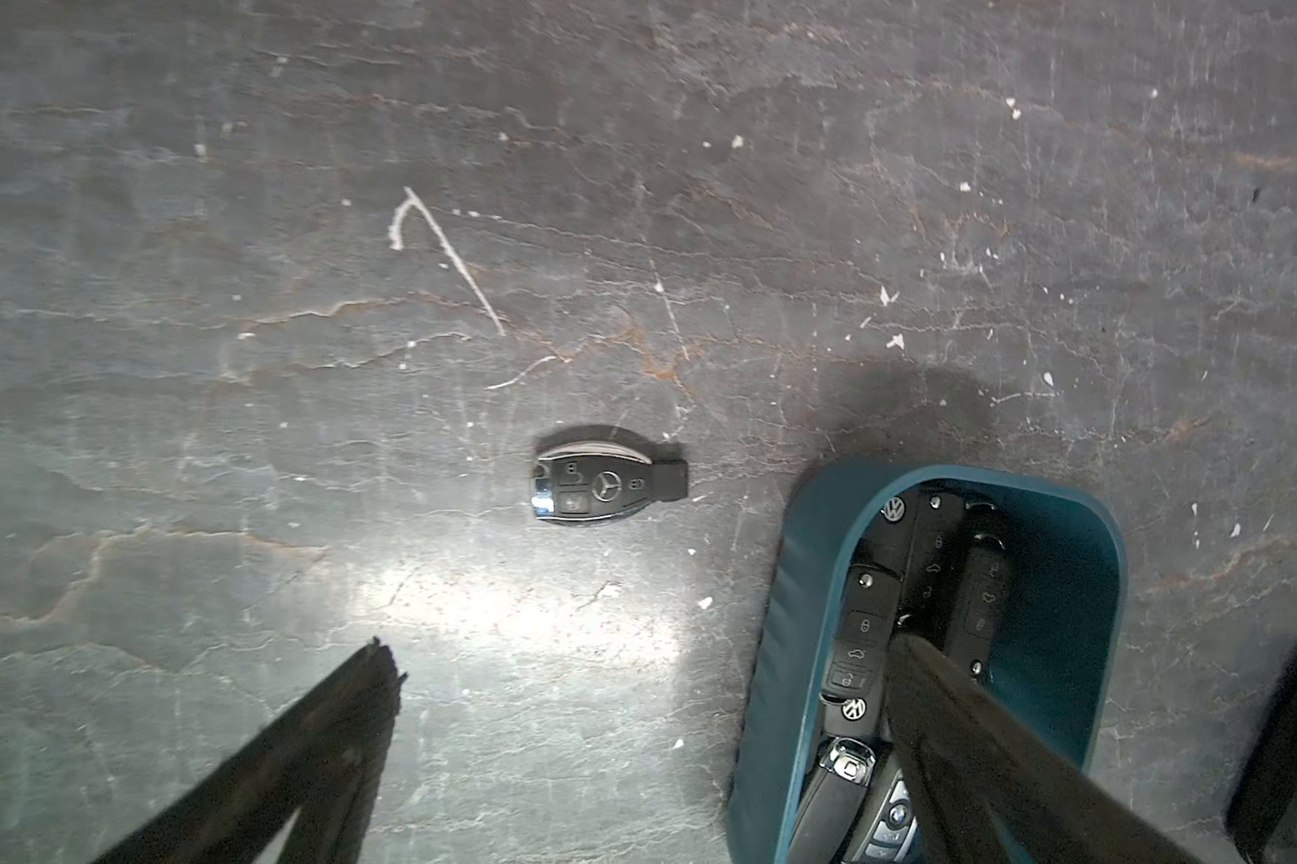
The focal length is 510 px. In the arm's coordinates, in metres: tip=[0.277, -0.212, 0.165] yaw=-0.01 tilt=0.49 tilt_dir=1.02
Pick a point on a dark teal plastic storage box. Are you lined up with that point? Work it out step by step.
Dark teal plastic storage box: pixel (777, 631)
Spot straight below the gripper: (560, 496)
Offset right in the picture: about 0.104 m
Offset up in the picture: about -0.069 m
Picture right, in the arm's axes = (cos(yaw), sin(yaw)) = (cos(-0.01), sin(-0.01)) = (1.000, -0.010)
Picture up, in the arm's axes = (-sin(yaw), cos(yaw)) = (0.010, 1.000)
Move = offset right * picture right + offset up * picture up = 0.104 * (1.000, -0.010) + (-0.069) * (0.010, 1.000) = (0.103, -0.070) m
Target = tip + move = (0.277, -0.212) + (0.103, -0.070) = (0.380, -0.282) m
Distance to move = sqrt(0.103^2 + (-0.070)^2) = 0.125 m
Lined up (within 0.02 m)? 0.125 >= 0.02, so no
